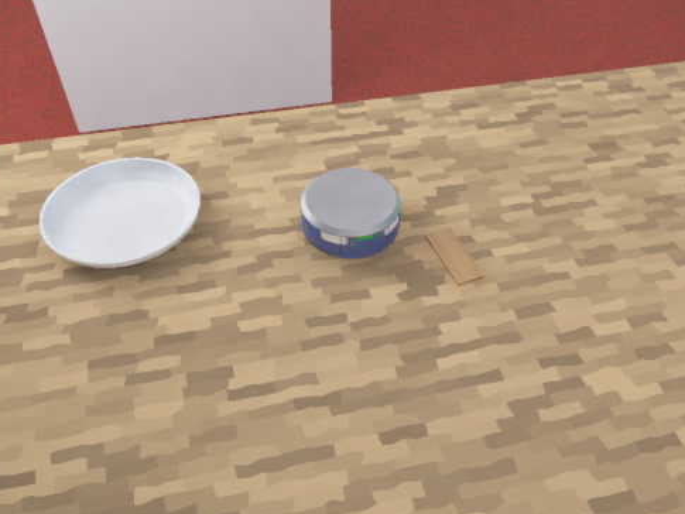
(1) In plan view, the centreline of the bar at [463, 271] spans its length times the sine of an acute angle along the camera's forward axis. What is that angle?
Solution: About 69 degrees
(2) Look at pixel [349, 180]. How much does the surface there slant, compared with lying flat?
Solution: About 0 degrees
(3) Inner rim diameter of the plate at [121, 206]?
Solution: About 12.6 cm
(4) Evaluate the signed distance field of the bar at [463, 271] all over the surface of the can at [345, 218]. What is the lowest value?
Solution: About 2.3 cm
